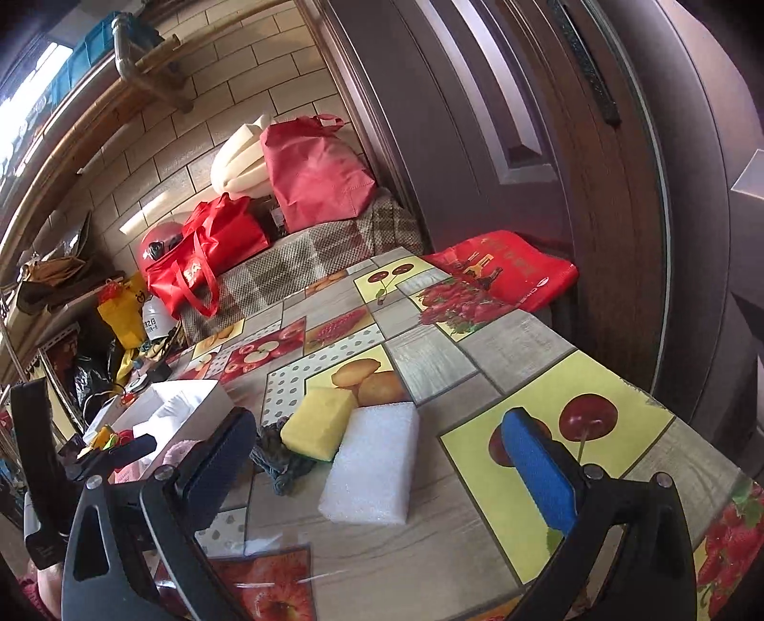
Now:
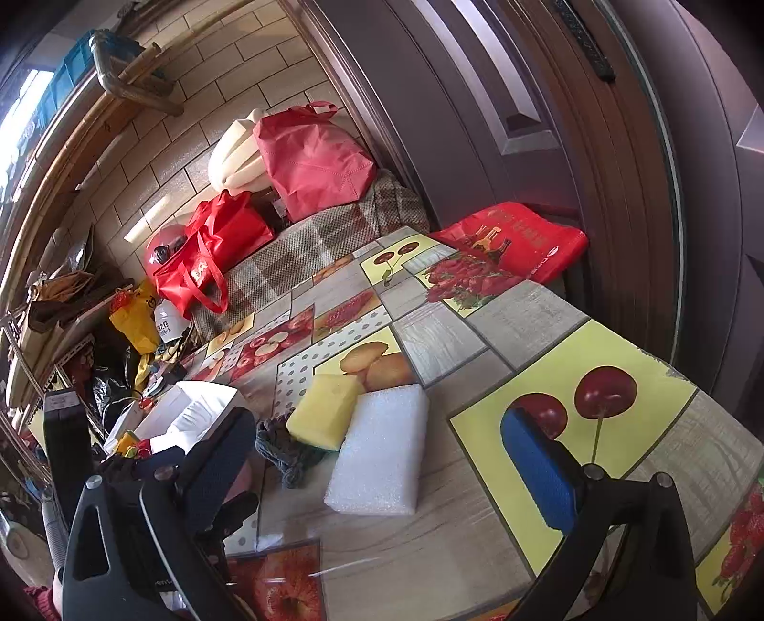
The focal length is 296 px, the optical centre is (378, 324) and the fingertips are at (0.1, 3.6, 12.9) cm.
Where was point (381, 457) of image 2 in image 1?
[375, 469]
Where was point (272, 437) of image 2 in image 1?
[265, 444]
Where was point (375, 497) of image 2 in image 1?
[368, 507]
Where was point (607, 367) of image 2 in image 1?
[590, 394]
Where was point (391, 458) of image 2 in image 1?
[384, 470]
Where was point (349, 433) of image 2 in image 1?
[342, 444]
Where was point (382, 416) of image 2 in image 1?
[375, 430]
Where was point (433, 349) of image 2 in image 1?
[425, 370]
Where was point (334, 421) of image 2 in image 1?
[327, 432]
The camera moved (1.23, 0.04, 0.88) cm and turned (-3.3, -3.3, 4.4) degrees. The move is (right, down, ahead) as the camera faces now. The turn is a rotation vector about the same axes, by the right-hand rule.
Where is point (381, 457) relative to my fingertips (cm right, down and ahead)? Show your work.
Same point in image 1: (375, 469)
Lens distortion: small
With the camera's turn undone = (375, 469) rotated by (3.3, 3.3, -4.4) degrees = (402, 448)
Shift in x = 402 - 381 = 21 px
Pixels from centre = 402 - 378 = 24 px
Depth = (focal length * move right - pixels from centre * move ahead) / shift = (296 * 1.23 - 24 * 0.88) / 21 = (364.08 - 21.12) / 21 = 342.96 / 21 = 16.3 cm
Right of the camera ~ 0.2 cm
Down from the camera ~ 7.9 cm
Offset = (right, down, depth) - fingertips = (0.2, 7.9, 16.3) - (0.1, 3.6, 12.9) = (0.1, 4.3, 3.4) cm
Between the fingers? no
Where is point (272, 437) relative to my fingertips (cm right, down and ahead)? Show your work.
Same point in image 1: (265, 444)
Lens distortion: large, but it mostly cancels out here
With the camera's turn undone = (265, 444) rotated by (3.3, 3.3, -4.4) degrees = (295, 430)
Shift in x = 295 - 272 = 23 px
Pixels from centre = 295 - 378 = -83 px
Depth = (focal length * move right - pixels from centre * move ahead) / shift = (296 * 1.23 - (-83) * 0.88) / 23 = (364.08 - (-73.04)) / 23 = 437.12 / 23 = 19.0 cm
Right of the camera ~ -7.6 cm
Down from the camera ~ 8.1 cm
Offset = (right, down, depth) - fingertips = (-7.6, 8.1, 19.0) - (0.1, 3.6, 12.9) = (-7.7, 4.5, 6.1) cm
Between the fingers? no
